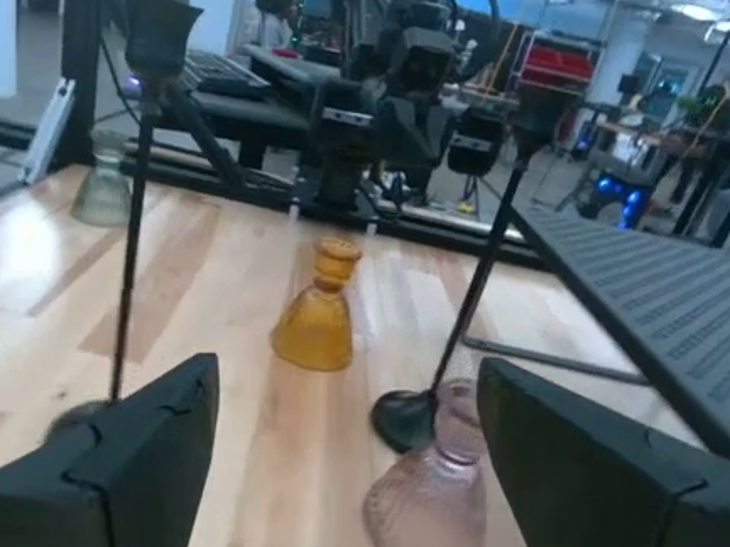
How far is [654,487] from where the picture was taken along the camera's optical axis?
63 mm

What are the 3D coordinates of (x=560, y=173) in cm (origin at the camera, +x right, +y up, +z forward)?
(136.0, 70.8, 409.9)

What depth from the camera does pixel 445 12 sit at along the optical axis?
1.860 ft

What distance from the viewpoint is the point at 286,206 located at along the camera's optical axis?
28.99 inches

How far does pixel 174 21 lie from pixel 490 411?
0.603 ft

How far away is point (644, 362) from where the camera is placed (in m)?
0.268

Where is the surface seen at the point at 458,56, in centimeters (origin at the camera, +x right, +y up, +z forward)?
(8.7, 20.7, 54.4)

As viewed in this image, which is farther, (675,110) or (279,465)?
(675,110)

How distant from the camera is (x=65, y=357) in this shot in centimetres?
34.5

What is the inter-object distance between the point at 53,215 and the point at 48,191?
0.072 m

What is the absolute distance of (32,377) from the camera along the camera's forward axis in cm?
31.9

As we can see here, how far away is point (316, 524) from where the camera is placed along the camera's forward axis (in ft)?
0.942

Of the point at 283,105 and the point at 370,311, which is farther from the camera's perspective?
the point at 283,105

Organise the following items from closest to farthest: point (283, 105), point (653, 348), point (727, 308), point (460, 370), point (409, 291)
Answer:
point (653, 348)
point (727, 308)
point (460, 370)
point (409, 291)
point (283, 105)

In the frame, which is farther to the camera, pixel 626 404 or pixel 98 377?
pixel 626 404

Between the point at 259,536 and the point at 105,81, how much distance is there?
2.110 feet

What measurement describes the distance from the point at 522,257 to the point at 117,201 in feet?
1.734

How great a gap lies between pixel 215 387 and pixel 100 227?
1.681ft

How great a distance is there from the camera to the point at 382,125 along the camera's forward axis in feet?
1.723

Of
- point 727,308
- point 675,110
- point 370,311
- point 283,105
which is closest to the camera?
point 727,308

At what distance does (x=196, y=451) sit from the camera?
8.7 centimetres

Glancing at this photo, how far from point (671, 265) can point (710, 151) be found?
163.55 inches

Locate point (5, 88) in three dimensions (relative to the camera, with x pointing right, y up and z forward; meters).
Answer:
(-2.280, 1.182, 3.267)
